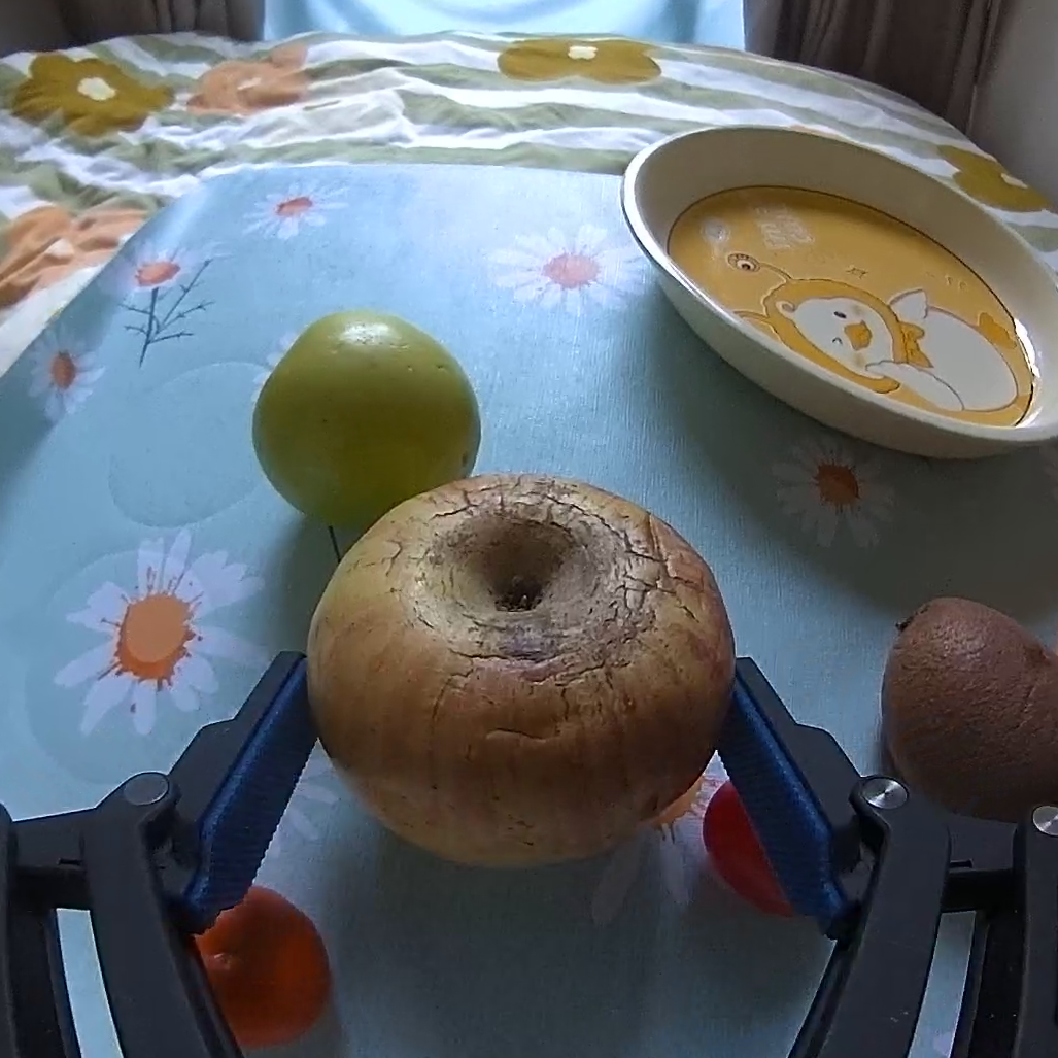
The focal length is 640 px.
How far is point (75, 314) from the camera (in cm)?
20.6
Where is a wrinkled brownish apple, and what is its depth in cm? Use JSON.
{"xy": [524, 650], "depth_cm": 8.2}
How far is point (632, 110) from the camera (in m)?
0.75
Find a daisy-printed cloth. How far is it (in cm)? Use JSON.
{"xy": [90, 571], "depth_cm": 16.0}
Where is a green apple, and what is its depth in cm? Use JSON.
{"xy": [365, 417], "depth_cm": 13.6}
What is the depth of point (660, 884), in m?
0.12
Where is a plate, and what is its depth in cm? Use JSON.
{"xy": [845, 278], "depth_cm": 22.4}
